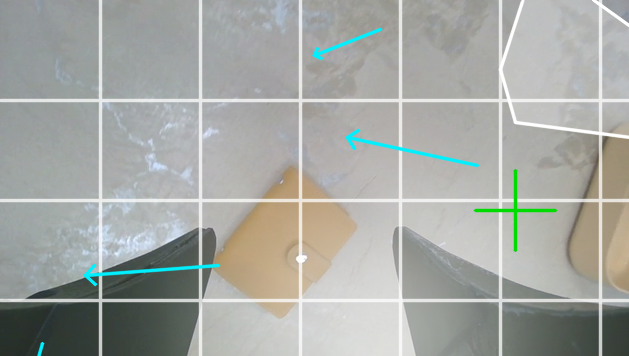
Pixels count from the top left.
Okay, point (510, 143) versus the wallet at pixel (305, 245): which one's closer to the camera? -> wallet at pixel (305, 245)
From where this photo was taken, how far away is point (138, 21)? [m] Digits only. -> 0.236
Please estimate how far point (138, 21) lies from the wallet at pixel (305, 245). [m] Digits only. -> 0.213
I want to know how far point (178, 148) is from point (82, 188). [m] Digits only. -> 0.075
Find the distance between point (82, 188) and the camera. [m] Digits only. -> 0.236
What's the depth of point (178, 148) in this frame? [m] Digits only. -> 0.250
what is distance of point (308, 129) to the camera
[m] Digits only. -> 0.274
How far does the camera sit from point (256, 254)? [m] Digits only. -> 0.256
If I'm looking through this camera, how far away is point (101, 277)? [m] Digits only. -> 0.084
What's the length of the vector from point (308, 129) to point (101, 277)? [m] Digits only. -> 0.209
